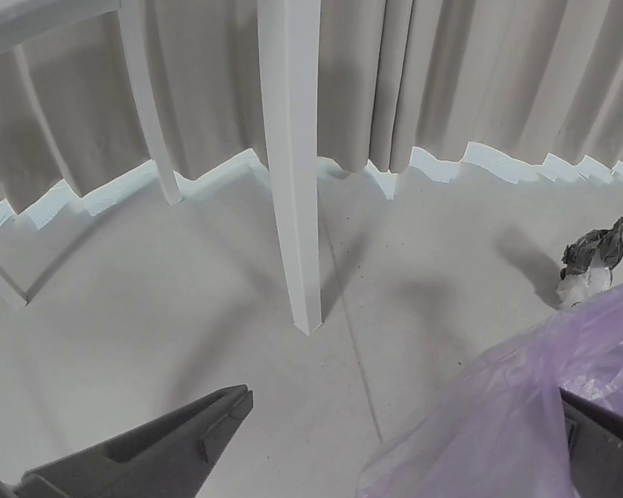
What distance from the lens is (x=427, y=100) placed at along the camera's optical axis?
54.9 centimetres

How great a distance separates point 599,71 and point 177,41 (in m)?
0.904

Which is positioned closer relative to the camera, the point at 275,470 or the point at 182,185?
the point at 275,470

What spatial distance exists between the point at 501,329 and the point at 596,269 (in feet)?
0.593

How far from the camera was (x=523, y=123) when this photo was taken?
1.783 feet

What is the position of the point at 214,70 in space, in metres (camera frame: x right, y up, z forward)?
(-0.186, 0.315, 0.476)

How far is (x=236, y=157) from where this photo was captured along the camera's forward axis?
0.634m

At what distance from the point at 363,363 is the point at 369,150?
0.401m

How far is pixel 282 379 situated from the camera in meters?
0.328

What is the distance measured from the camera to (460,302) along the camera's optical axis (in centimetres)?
38.3

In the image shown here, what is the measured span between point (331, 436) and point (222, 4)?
0.636m

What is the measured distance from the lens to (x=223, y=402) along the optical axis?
87mm

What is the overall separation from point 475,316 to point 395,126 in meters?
0.359

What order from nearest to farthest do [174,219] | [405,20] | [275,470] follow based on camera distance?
1. [275,470]
2. [405,20]
3. [174,219]

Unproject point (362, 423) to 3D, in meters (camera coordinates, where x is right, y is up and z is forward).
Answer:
(0.048, -0.190, 0.288)

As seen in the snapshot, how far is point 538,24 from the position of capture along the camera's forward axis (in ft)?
1.296

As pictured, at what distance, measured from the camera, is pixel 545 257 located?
42.7cm

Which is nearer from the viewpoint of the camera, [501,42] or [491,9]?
[491,9]

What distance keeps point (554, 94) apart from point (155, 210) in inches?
34.73

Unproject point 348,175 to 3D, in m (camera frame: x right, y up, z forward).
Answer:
(0.077, 0.157, 0.611)

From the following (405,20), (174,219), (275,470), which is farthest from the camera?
(174,219)

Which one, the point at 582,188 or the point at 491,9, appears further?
the point at 582,188

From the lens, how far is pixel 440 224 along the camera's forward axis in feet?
1.632
